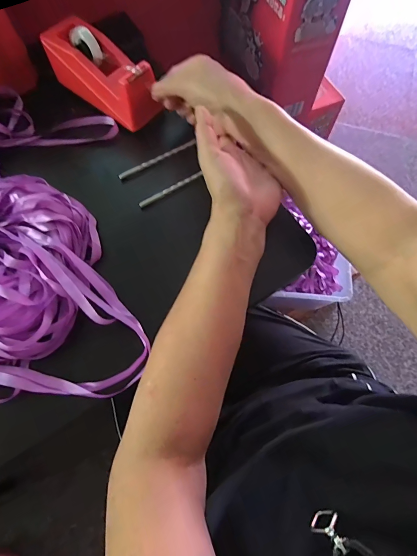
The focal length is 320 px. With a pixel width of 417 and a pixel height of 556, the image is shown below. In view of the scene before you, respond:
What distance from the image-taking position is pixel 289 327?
576mm

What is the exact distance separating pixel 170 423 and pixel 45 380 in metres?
0.14

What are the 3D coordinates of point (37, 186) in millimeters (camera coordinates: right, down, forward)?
(-193, -103, 365)

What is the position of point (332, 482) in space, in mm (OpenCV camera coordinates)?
(88, 145, 229)

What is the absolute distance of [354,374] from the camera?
51.7 centimetres

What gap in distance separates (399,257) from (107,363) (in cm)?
47.8

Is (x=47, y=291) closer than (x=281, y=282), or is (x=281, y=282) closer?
(x=47, y=291)

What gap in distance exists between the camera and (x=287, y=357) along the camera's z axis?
1.698 feet

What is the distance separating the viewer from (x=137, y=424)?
10.06 inches

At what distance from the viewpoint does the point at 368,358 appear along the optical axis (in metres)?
1.09

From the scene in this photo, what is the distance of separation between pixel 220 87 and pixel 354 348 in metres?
1.01

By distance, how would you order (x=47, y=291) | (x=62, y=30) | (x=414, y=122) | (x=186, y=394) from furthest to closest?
1. (x=414, y=122)
2. (x=62, y=30)
3. (x=47, y=291)
4. (x=186, y=394)

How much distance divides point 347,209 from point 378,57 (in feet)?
6.36

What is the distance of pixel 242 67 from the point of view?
2.068ft

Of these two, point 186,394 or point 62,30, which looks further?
point 62,30

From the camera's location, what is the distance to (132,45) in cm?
50.8

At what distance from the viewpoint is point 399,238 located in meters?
0.29

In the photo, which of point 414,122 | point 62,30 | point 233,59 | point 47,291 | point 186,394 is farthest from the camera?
point 414,122

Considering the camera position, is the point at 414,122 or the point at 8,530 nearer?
the point at 8,530

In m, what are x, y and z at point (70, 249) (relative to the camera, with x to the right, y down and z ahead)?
(-0.143, -0.029, 0.335)

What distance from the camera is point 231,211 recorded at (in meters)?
0.30

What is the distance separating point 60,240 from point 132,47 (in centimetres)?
37.0

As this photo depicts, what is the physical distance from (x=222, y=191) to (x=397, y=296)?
0.19m
